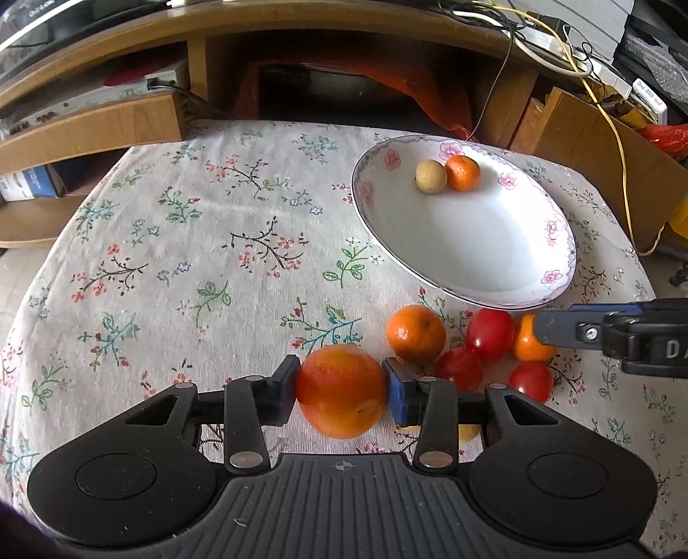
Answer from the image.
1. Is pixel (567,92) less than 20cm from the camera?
no
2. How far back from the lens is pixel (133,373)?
15.0cm
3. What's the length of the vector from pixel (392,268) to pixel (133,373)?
17.8cm
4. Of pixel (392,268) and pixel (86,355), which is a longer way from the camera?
pixel (392,268)
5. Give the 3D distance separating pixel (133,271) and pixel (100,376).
7.7cm
